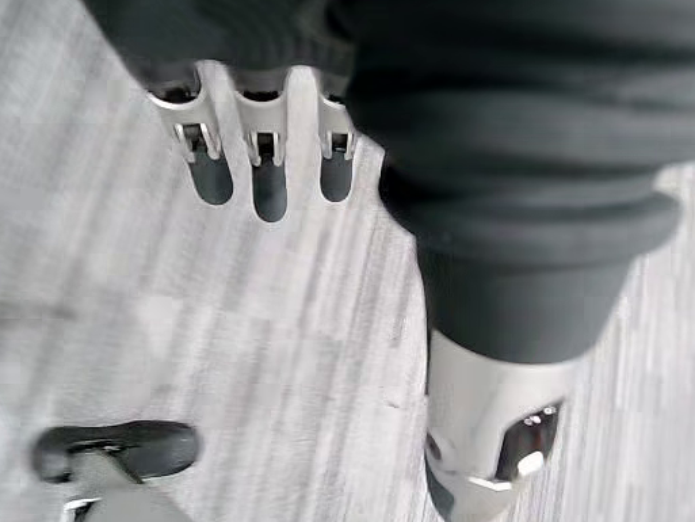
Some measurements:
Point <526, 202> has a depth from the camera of 6.2 cm.
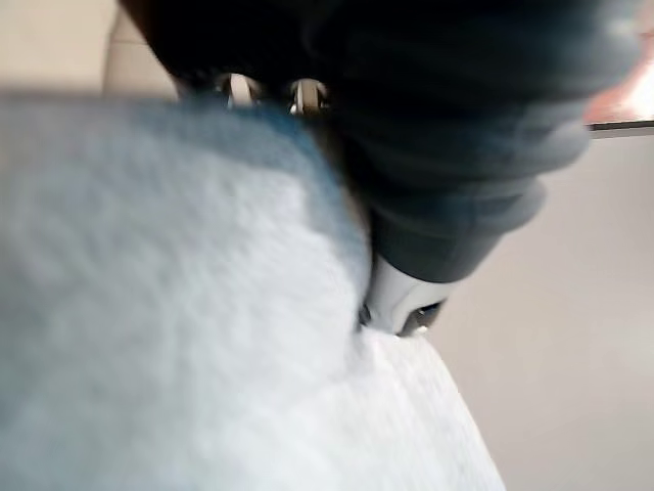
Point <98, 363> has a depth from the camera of 7.5 cm.
